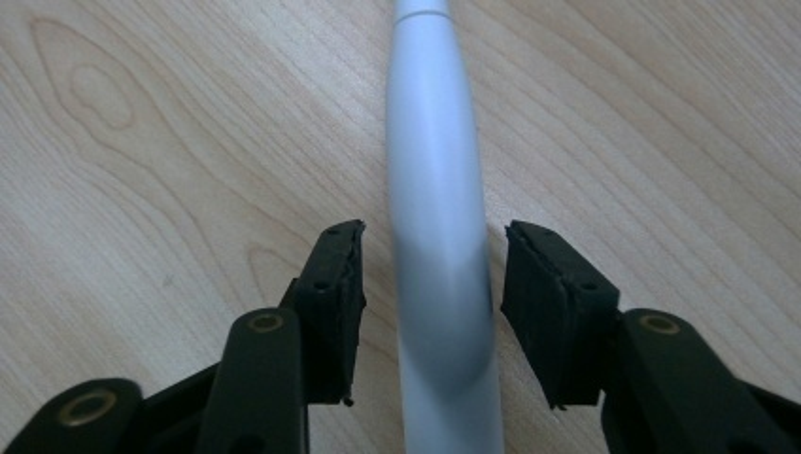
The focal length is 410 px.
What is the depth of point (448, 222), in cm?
8.9
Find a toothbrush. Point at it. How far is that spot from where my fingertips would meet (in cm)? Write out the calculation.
Where the fingertips would meet: at (432, 250), depth ~ 11.2 cm
Toothbrush: at (446, 343), depth ~ 8.8 cm
Forward = object depth - fingertip depth = 8.8 - 11.2 = -2.4 cm
Right of the fingertips ~ 0.1 cm
Down from the fingertips ~ 1.8 cm
Total distance = sqrt(forward**2 + right**2 + down**2) = sqrt((-2.4)**2 + 0.1**2 + 1.8**2) = 3.0 cm
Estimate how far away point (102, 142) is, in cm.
12.5
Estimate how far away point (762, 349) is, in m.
0.115
